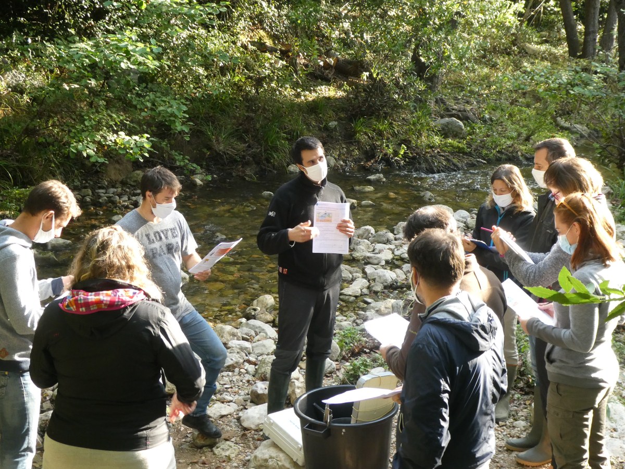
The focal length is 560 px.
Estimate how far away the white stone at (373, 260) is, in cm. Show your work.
Edges: (365, 259), (384, 261)
True span ≈ 25.7 cm
Span in the image = √((384 − 365)² + (261 − 259)²) = 19 px
Depth = focal length × true span ÷ span in the image = 560 × 25.7 ÷ 19 = 757.5 cm
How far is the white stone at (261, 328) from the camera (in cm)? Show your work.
Edges: (241, 324), (277, 338)
True span ≈ 36.9 cm
Span in the image = √((277 − 241)² + (338 − 324)²) = 39 px
Depth = focal length × true span ÷ span in the image = 560 × 36.9 ÷ 39 = 529.8 cm
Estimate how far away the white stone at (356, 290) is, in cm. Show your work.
Edges: (341, 290), (368, 293)
True span ≈ 30.7 cm
Span in the image = √((368 − 341)² + (293 − 290)²) = 27 px
Depth = focal length × true span ÷ span in the image = 560 × 30.7 ÷ 27 = 636.7 cm
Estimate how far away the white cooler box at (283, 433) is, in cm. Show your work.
Edges: (293, 407), (300, 466)
True span ≈ 33.2 cm
Span in the image = √((300 − 293)² + (466 − 407)²) = 59 px
Depth = focal length × true span ÷ span in the image = 560 × 33.2 ÷ 59 = 315.1 cm
